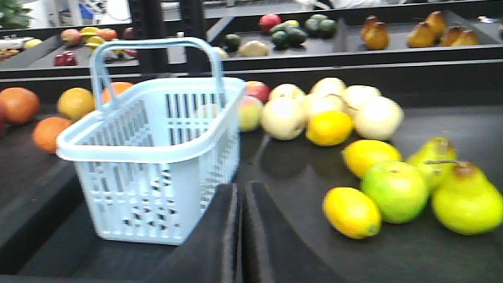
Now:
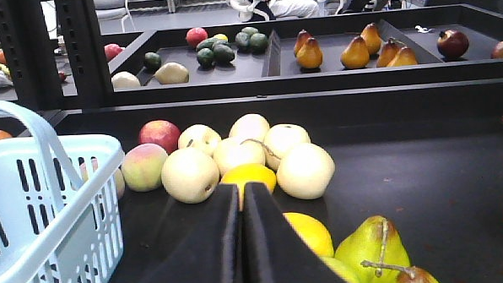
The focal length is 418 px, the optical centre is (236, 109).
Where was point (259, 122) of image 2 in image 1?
[338, 83]
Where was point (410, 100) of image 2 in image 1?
[470, 72]
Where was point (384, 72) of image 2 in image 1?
[448, 50]
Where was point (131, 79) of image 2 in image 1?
[221, 53]
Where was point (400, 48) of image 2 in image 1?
[464, 31]
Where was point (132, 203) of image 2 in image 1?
hidden
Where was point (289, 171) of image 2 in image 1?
[365, 116]
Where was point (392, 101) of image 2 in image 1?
[453, 73]
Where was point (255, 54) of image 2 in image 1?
[323, 38]
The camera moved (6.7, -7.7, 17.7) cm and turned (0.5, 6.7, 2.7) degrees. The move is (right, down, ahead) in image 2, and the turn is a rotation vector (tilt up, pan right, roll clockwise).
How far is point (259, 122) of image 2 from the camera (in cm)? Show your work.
In image 1: (338, 83)
Lens distortion: small
Corrected for the turn = (338, 83) rotated by (-0.5, -6.7, -2.7) degrees = (286, 84)
Shift in y = 84 - 122 = -38 px
Pixels from centre = 84 - 109 = -25 px
Depth = (focal length * move down - pixels from centre * move ahead) / shift = (418 * (-7.7) - (-25) * 17.7) / (-38) = (-3218.6 - (-442.5)) / (-38) = -2776.1 / (-38) = 73.1 cm
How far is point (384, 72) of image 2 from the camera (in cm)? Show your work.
In image 1: (448, 50)
Lens distortion: small
Corrected for the turn = (448, 50) rotated by (-0.5, -6.7, -2.7) degrees = (387, 48)
Shift in y = 48 - 72 = -24 px
Pixels from centre = 48 - 109 = -61 px
Depth = (focal length * move down - pixels from centre * move ahead) / shift = (418 * (-7.7) - (-61) * 17.7) / (-24) = (-3218.6 - (-1079.7)) / (-24) = -2138.9 / (-24) = 89.1 cm
